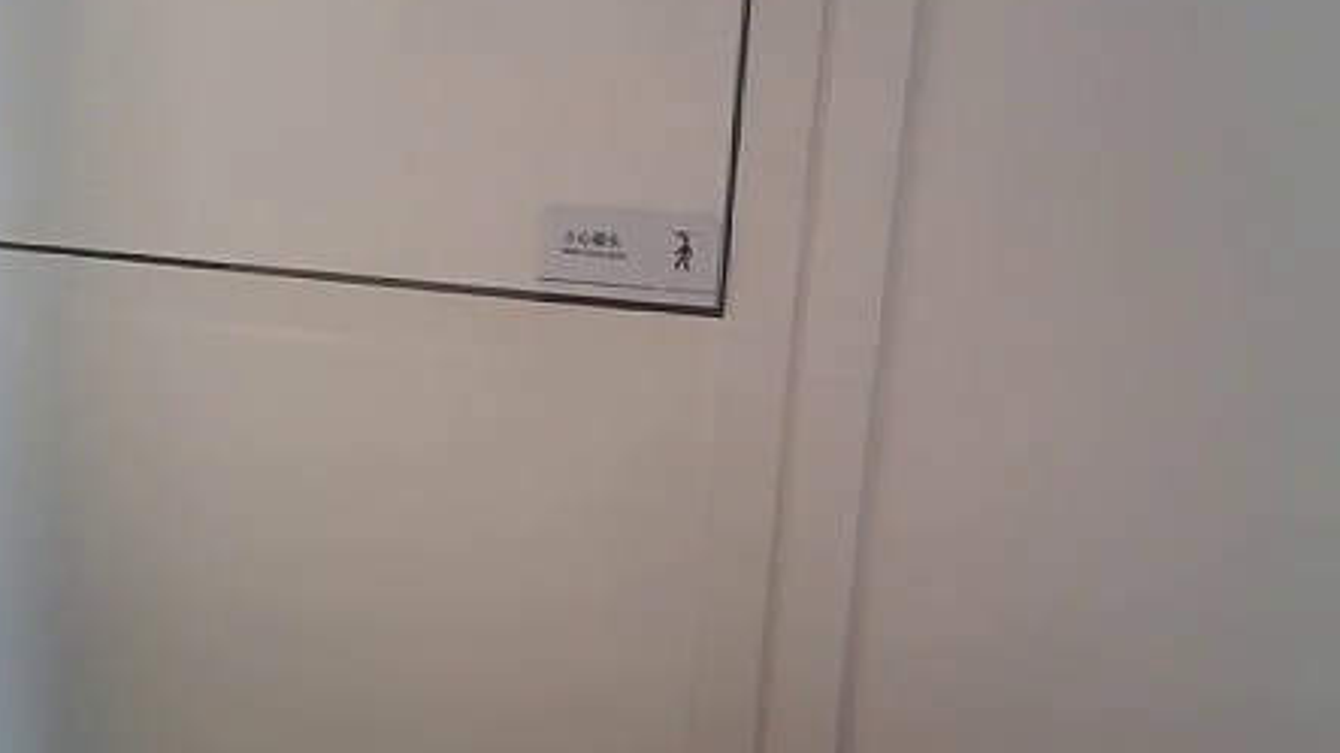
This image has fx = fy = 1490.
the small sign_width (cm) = 6.8
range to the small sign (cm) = 117.6
